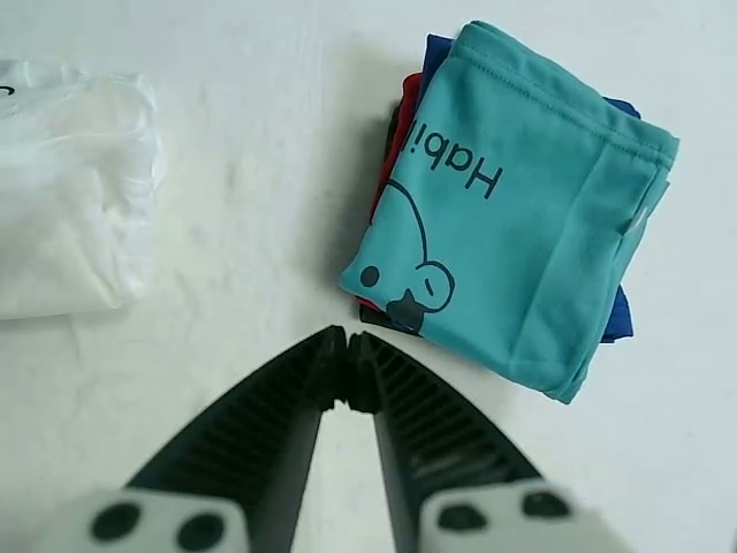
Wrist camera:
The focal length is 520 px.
<question>How far does the camera sit from point (x=336, y=532)? Use cm. Tell me briefly.</question>
<answer>Seen from the camera, point (x=336, y=532) lies at a depth of 30.0 centimetres.</answer>
<question>What depth would a depth sensor at the camera report for point (x=411, y=126)? Use cm. Tell me briefly.</question>
<answer>The distance between the lens and point (x=411, y=126) is 29.2 centimetres.</answer>
<question>which of point (x=603, y=383) and point (x=36, y=499) does the camera see from farther away
Tell me briefly.</question>
<answer>Seen from the camera, of point (x=603, y=383) and point (x=36, y=499) the further one is point (x=603, y=383).</answer>
<question>How far is point (x=288, y=278) from me, looking through this camera? Use cm. Tell me briefly.</question>
<answer>The camera is separated from point (x=288, y=278) by 31.9 centimetres.</answer>
<question>20 centimetres — is point (x=342, y=252) closer than that to the camera? (Y/N)</question>
<answer>N</answer>
<question>Find the distance between point (x=336, y=532) and point (x=288, y=278). Use cm. Tell me briefly.</question>
<answer>Measured point to point, point (x=336, y=532) and point (x=288, y=278) are 15.1 centimetres apart.</answer>
